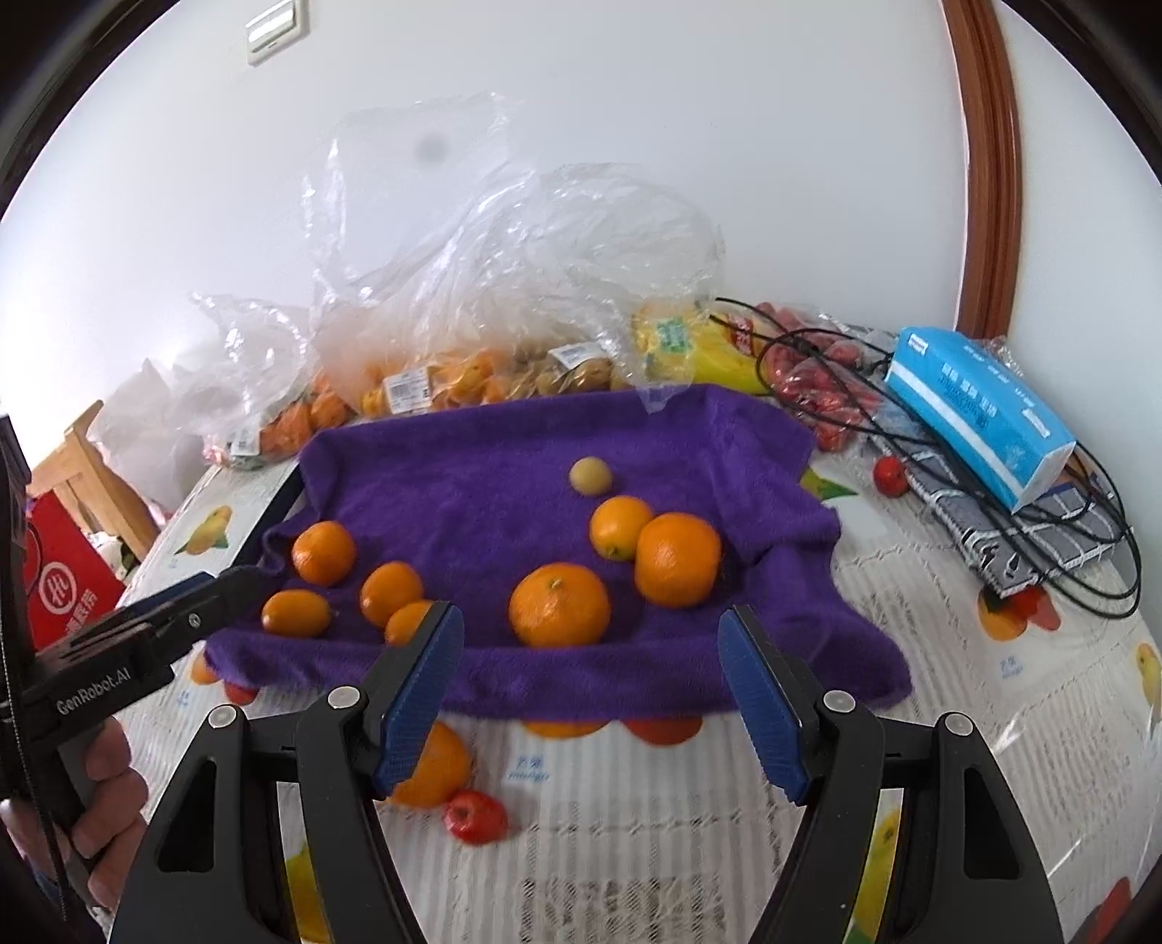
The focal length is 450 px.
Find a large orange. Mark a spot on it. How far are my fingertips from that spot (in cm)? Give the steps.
Where the fingertips would meet: pixel (593, 617), depth: about 12.9 cm
Large orange: pixel (619, 519), depth: about 22.2 cm
Ahead = object depth - fingertip depth = 22.2 - 12.9 = 9.3 cm
Right of the fingertips: about 1.3 cm
Down from the fingertips: about -2.4 cm
Total distance = sqrt(ahead^2 + right^2 + down^2) = sqrt(9.3^2 + 1.3^2 + (-2.4)^2) = 9.7 cm
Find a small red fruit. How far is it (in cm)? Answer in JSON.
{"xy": [473, 818], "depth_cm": 12.8}
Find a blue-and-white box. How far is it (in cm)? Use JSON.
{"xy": [962, 391], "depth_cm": 22.2}
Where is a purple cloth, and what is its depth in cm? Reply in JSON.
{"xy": [465, 496], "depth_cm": 29.0}
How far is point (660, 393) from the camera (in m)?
0.30
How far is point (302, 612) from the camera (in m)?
0.20
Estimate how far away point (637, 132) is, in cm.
32.1
